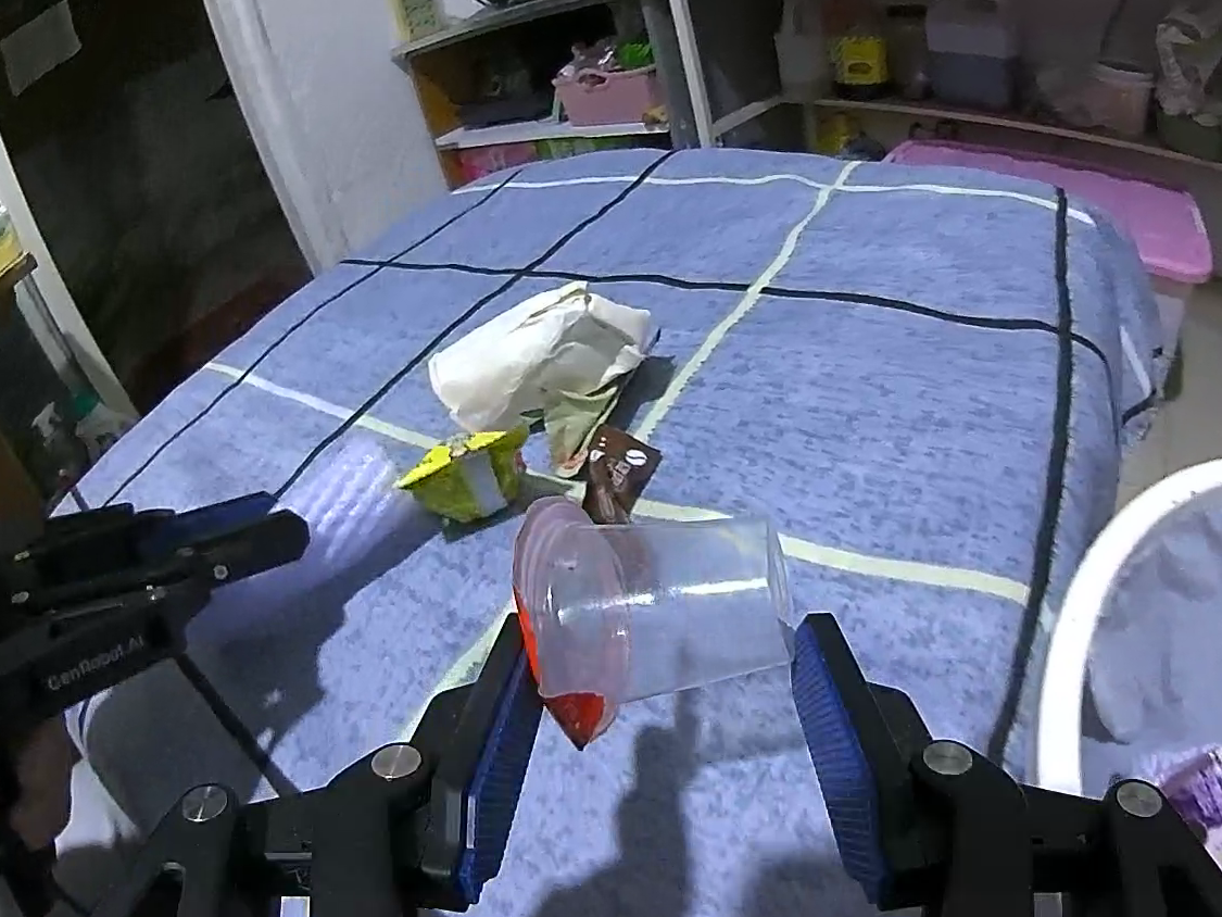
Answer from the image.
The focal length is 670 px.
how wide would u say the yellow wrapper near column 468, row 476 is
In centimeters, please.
4.1
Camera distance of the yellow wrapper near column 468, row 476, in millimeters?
225
